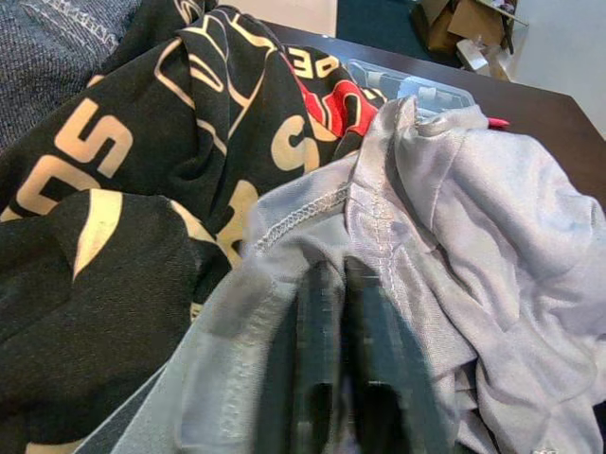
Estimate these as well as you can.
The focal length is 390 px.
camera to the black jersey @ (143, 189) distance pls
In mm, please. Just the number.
136

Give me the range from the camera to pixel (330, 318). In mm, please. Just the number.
80

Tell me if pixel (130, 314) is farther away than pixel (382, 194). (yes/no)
No.

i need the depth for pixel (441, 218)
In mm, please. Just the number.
134

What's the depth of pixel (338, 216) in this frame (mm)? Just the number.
123

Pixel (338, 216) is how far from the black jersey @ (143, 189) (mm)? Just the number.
70

